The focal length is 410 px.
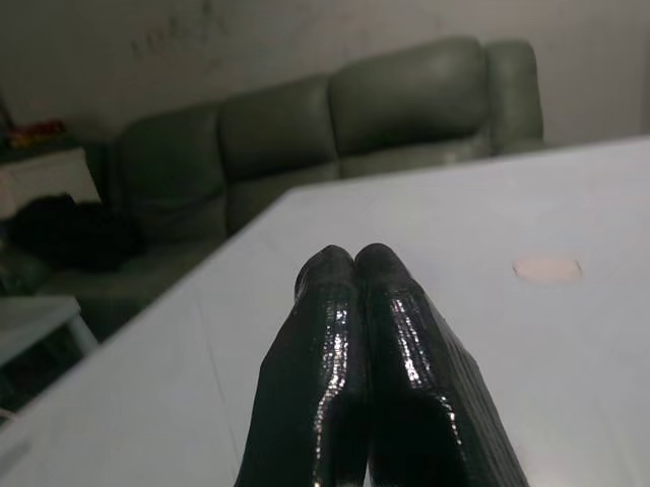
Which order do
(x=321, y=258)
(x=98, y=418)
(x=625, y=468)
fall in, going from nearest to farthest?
(x=321, y=258) < (x=625, y=468) < (x=98, y=418)

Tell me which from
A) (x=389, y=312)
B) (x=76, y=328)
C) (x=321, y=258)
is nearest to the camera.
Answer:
(x=389, y=312)

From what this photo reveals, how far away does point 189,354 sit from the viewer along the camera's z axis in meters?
0.324

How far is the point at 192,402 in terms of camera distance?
0.267 metres

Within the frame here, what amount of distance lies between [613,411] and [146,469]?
237mm

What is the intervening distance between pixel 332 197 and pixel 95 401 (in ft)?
1.650

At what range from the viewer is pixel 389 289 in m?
0.072

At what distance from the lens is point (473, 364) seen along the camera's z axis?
63mm

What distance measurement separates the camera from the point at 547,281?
310 mm

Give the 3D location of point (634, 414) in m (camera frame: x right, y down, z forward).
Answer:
(0.145, 0.082, 0.190)

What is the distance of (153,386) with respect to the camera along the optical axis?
0.965 feet

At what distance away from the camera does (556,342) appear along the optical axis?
0.810ft

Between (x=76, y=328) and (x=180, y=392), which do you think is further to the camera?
(x=76, y=328)

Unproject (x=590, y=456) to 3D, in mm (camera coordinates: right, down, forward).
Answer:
(115, 94, 176)

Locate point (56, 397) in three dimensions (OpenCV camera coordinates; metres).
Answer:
(-0.197, 0.119, 0.307)

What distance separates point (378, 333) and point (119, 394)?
291 mm

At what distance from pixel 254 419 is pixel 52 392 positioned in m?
0.335

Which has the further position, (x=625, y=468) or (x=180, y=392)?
(x=180, y=392)

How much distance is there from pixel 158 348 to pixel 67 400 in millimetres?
70

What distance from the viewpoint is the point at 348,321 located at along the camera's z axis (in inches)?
2.66

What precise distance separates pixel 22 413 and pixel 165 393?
4.30 inches

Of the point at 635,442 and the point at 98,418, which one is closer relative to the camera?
the point at 635,442

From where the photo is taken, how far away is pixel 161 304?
1.407ft
